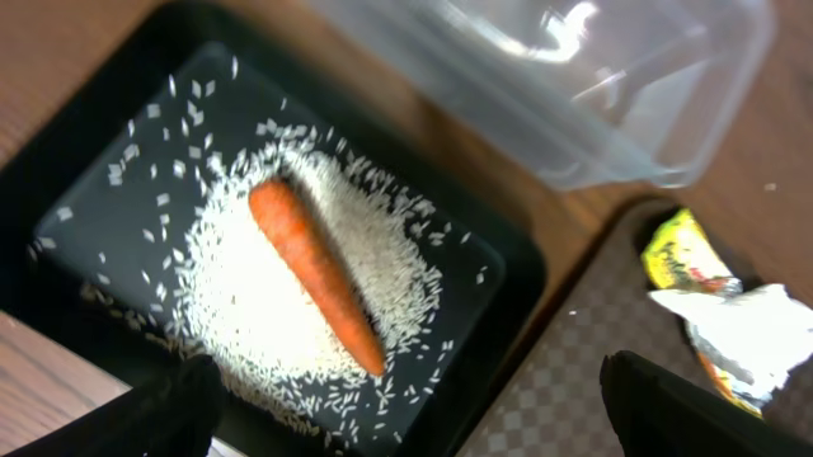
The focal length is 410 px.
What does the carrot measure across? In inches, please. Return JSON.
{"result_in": 1.0}
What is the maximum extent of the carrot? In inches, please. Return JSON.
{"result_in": 4.9}
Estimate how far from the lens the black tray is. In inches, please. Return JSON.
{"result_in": 8.5}
